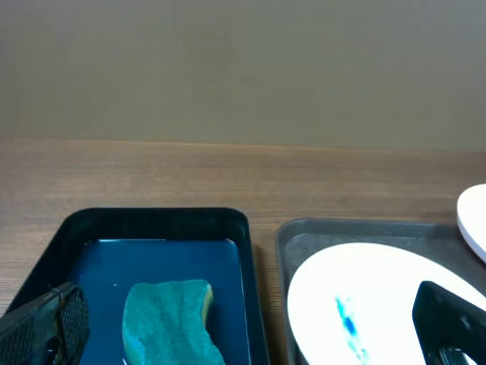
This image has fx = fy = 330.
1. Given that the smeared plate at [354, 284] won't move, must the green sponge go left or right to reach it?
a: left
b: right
b
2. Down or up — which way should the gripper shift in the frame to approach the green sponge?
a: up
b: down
b
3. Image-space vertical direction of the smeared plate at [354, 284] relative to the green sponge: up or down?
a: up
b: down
a
